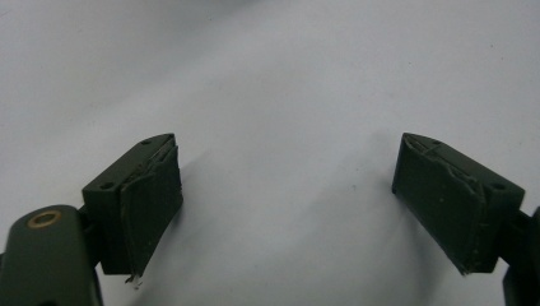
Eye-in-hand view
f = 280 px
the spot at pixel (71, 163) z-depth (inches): 4.2
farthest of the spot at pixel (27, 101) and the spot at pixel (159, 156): spot at pixel (27, 101)
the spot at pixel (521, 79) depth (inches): 5.0
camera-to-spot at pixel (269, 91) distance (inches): 4.8
